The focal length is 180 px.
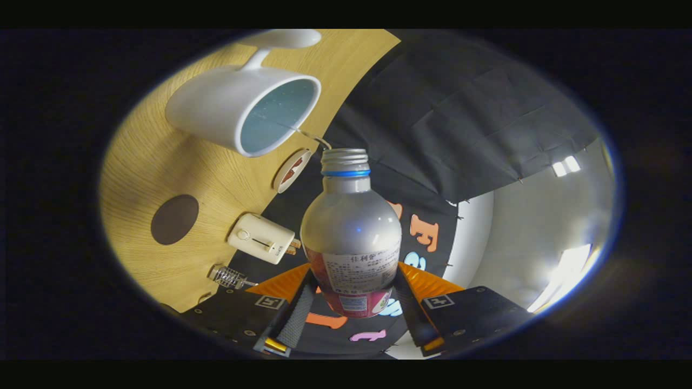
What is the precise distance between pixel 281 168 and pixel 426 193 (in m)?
1.000

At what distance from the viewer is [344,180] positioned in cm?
9.8

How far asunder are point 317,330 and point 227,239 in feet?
2.209

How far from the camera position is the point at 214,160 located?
7.15 inches

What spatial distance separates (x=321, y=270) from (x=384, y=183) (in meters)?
1.010

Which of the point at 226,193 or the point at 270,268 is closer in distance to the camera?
the point at 226,193

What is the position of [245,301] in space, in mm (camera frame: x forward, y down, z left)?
(67, 62, 57)

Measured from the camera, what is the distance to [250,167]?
0.321m

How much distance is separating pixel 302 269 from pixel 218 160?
0.206 meters

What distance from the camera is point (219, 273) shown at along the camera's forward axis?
0.395 meters

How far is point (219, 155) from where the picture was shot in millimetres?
186

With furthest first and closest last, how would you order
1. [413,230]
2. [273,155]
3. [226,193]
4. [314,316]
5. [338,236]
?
[413,230] → [314,316] → [273,155] → [226,193] → [338,236]

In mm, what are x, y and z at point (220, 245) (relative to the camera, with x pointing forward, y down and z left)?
(386, 141, 372)

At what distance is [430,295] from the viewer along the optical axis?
83 mm

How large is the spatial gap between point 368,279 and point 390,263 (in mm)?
18

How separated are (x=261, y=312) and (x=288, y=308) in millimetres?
18

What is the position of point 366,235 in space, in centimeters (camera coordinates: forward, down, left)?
(9.2, 2.0, -0.8)

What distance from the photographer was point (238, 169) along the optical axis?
0.272 metres

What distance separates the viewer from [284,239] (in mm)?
502

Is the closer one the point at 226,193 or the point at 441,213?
the point at 226,193

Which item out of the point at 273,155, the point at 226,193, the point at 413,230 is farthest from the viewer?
the point at 413,230

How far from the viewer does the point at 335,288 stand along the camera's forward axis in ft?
0.351

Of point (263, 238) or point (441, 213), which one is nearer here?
point (263, 238)
